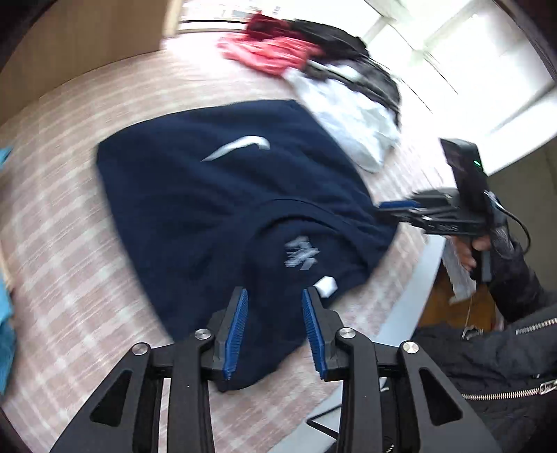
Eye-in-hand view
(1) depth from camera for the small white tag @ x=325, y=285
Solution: about 7.6 in
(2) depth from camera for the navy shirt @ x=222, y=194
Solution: about 7.2 in
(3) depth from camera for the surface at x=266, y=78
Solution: about 12.1 in
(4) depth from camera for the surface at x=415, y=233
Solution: about 13.3 in
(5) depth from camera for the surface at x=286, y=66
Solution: about 11.9 in
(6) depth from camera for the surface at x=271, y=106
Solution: about 9.9 in
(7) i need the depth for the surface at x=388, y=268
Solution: about 10.8 in
